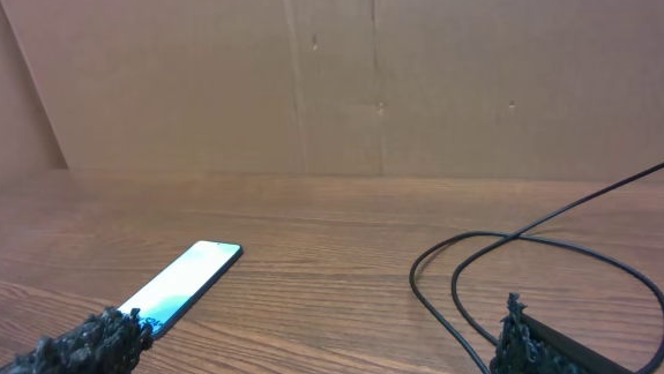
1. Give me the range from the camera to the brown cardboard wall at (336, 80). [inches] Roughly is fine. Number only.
24
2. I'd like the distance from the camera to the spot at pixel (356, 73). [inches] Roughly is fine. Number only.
24
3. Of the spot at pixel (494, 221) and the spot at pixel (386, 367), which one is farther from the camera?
spot at pixel (494, 221)
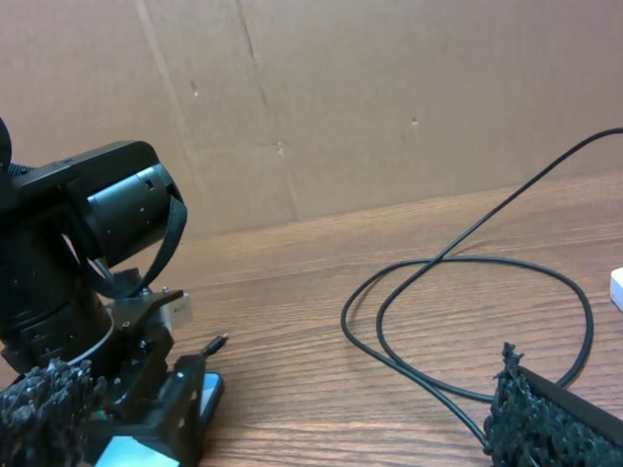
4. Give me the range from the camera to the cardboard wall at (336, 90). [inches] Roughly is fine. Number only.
22
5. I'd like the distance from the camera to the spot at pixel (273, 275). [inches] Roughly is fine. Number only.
21
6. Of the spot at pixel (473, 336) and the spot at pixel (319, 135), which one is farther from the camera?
spot at pixel (319, 135)
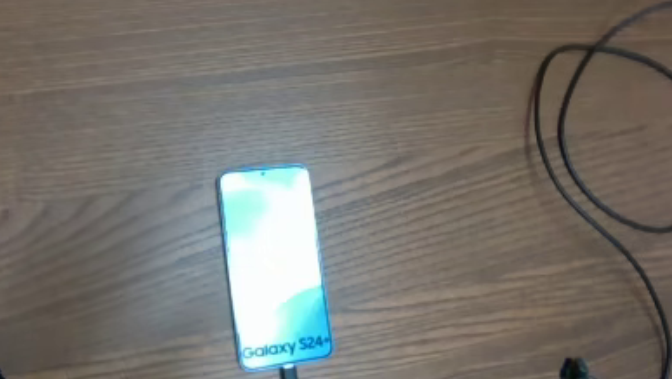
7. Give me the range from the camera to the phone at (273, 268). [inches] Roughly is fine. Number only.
18
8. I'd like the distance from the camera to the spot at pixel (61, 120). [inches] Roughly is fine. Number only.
17
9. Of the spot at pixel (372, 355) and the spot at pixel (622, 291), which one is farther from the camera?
spot at pixel (622, 291)
